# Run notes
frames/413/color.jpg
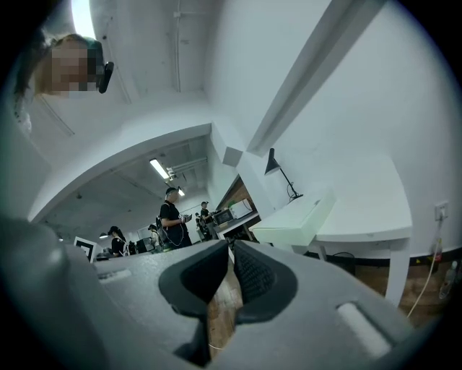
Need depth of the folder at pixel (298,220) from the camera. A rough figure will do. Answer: 0.29 m from the camera.
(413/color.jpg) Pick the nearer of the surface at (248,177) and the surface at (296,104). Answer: The surface at (296,104), by the look of it.
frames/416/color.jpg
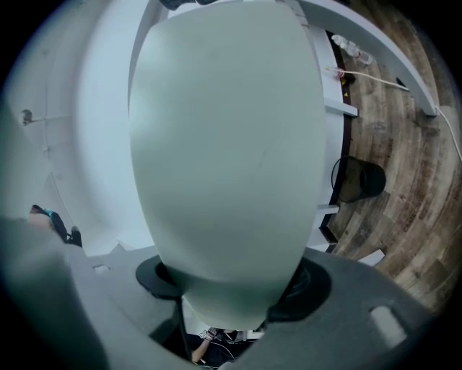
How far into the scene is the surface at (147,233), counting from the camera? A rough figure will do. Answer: It's about 0.87 m away.
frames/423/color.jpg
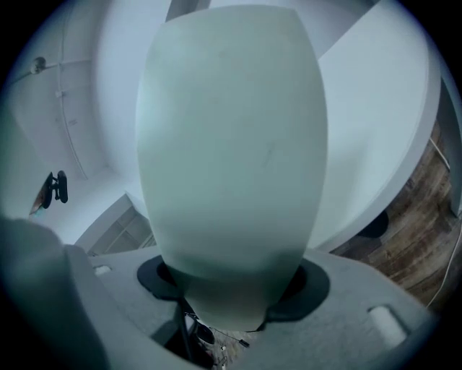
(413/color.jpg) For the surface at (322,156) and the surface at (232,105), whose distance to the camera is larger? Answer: My answer is the surface at (232,105).
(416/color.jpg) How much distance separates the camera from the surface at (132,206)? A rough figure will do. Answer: The camera is 0.78 m from the surface at (132,206).
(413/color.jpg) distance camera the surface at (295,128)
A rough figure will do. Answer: I'd say 0.77 m.
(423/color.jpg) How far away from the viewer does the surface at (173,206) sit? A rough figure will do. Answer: I'd say 0.05 m.
